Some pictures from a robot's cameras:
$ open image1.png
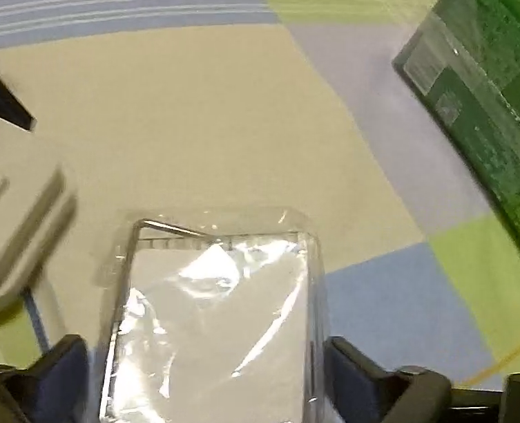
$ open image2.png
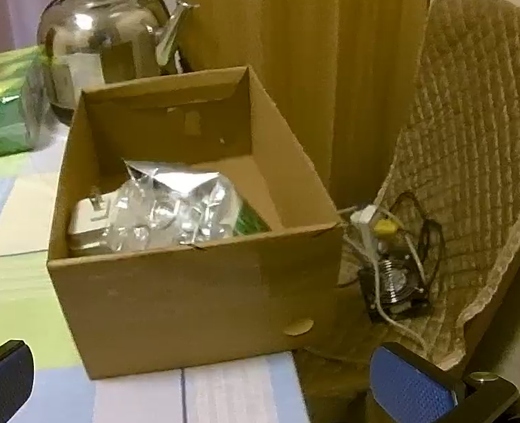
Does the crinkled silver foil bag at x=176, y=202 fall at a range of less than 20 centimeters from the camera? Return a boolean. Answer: false
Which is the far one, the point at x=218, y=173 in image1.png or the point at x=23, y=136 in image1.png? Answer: That would be the point at x=218, y=173 in image1.png.
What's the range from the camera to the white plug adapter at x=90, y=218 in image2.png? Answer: Depth: 40.5 centimeters.
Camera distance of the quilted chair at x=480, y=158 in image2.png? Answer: Close to 75.8 centimeters.
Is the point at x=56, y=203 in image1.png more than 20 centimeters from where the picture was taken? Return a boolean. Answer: false
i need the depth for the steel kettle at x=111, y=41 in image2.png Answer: 72.6 centimeters, roughly.
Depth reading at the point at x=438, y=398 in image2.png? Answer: 9.6 centimeters from the camera.
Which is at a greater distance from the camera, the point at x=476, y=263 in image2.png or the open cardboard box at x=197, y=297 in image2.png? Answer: The point at x=476, y=263 in image2.png, by depth.
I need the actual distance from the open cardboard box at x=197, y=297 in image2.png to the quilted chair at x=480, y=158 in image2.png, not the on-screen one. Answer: My estimate is 57.2 centimeters.
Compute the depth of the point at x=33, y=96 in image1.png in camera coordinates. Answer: It's about 19.7 centimeters away.
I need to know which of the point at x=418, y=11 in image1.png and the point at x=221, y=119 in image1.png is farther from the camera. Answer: It would be the point at x=418, y=11 in image1.png.
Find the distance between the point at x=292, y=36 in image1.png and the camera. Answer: About 27.6 centimeters from the camera.
